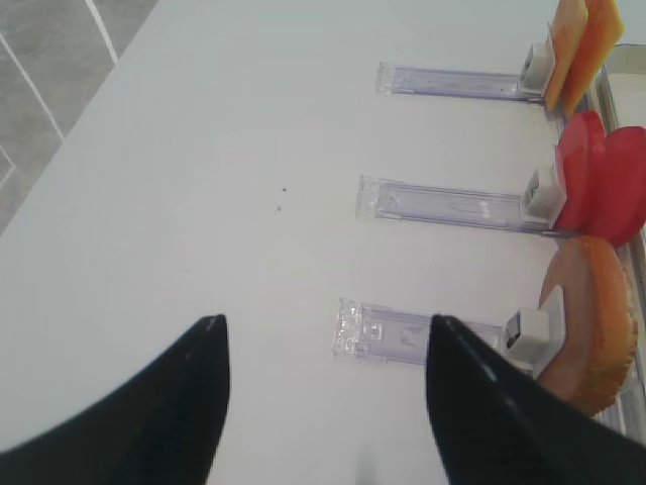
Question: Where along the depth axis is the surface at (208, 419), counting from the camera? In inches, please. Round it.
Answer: Roughly 4 inches.

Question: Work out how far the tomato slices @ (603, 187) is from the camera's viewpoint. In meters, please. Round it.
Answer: Depth: 0.31 meters.

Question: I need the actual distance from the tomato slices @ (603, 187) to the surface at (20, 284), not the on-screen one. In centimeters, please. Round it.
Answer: I'd say 41 centimeters.

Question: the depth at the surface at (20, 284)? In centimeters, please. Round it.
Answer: 37 centimeters, roughly.

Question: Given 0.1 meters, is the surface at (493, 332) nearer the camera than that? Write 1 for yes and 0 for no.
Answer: 0

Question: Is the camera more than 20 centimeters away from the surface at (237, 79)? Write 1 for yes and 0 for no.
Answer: 1

